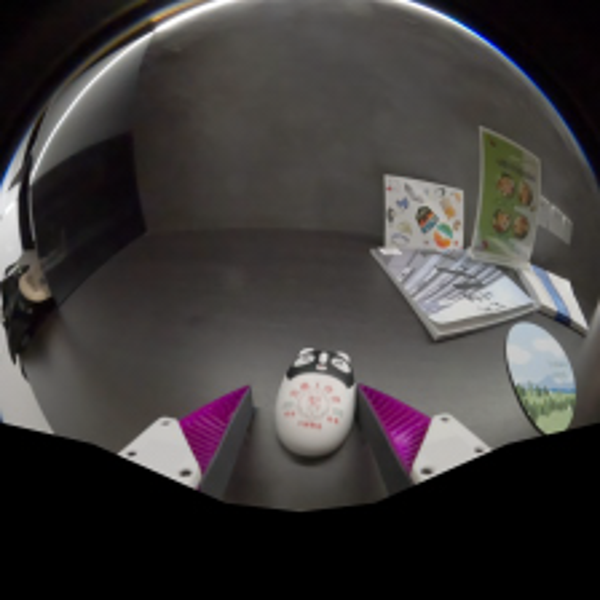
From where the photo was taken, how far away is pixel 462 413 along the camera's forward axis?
0.164 metres

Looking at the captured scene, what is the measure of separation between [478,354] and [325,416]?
0.724 feet

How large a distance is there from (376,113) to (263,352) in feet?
1.643

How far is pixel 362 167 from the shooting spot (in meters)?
0.434

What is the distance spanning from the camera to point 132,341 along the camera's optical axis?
0.253 metres

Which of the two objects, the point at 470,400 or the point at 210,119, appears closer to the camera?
the point at 470,400

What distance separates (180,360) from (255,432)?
4.86 inches

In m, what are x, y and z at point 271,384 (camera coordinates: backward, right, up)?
(-0.213, -0.027, -0.081)

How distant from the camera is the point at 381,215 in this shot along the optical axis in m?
0.486

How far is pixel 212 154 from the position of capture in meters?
0.465

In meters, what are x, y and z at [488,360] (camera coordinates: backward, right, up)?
(-0.210, 0.234, -0.076)

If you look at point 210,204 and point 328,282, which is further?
point 210,204

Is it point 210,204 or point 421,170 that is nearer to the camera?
point 421,170

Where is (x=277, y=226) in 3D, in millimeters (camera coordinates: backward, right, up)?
(-553, -57, 178)

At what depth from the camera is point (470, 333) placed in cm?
25.3

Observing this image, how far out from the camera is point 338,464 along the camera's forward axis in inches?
5.71

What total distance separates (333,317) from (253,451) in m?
0.185

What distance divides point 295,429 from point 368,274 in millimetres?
296

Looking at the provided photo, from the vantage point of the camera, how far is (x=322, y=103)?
362 mm

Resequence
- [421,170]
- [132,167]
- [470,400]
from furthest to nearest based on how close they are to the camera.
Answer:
[132,167] → [421,170] → [470,400]

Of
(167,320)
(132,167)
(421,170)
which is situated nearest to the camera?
(167,320)

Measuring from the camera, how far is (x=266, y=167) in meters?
0.471

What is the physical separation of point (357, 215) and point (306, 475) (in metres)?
0.499
